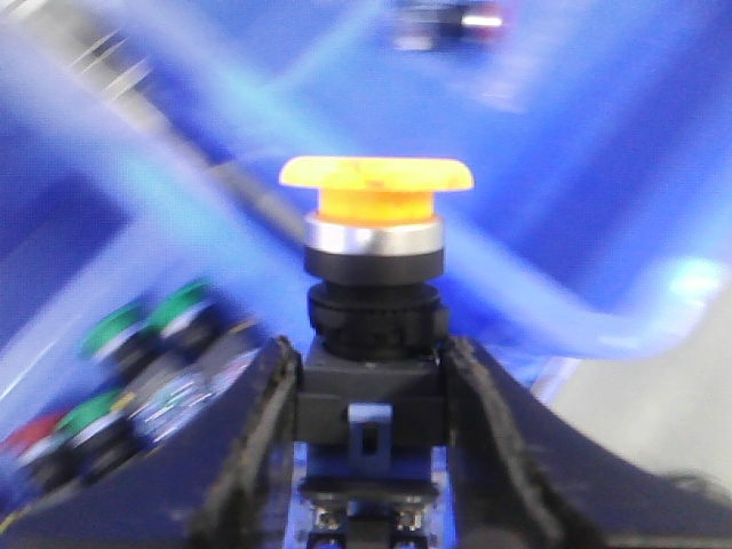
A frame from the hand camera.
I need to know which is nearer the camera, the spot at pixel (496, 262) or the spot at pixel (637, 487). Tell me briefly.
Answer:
It's the spot at pixel (637, 487).
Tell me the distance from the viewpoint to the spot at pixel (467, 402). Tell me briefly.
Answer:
3.8 inches.
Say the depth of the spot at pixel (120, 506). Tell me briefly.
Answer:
2.4 inches, roughly.
